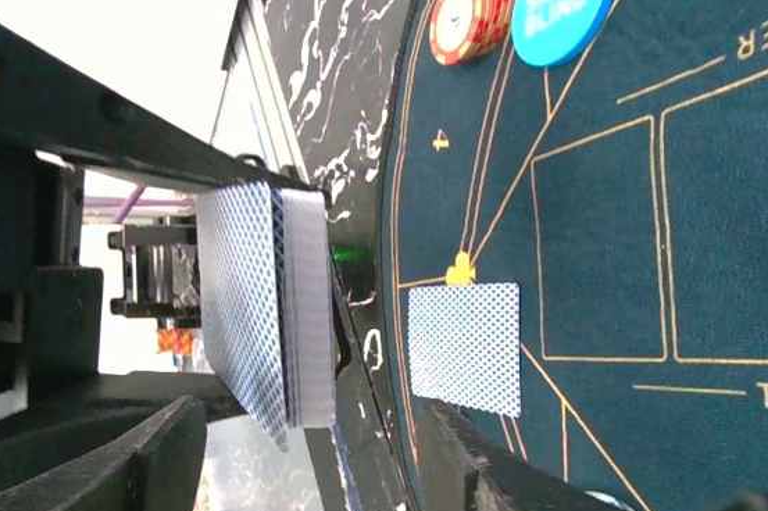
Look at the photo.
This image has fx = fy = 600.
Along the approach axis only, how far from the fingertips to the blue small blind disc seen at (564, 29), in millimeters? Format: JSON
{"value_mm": 166}
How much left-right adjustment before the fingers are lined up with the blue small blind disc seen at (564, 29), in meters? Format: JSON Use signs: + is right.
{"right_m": 0.101}
